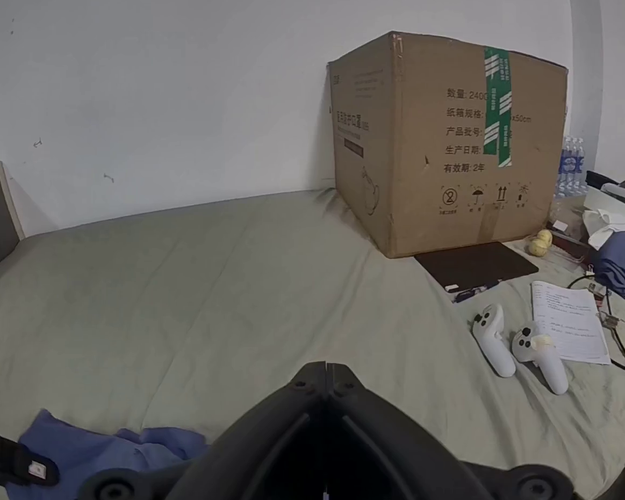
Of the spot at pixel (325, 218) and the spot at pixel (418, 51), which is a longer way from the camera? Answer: spot at pixel (325, 218)
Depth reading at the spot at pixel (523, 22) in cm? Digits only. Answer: 93.4
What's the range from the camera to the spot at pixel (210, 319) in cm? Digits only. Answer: 52.7
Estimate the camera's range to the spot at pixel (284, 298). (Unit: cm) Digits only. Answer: 57.7
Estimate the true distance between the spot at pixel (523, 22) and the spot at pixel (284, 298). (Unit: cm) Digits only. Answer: 159.0
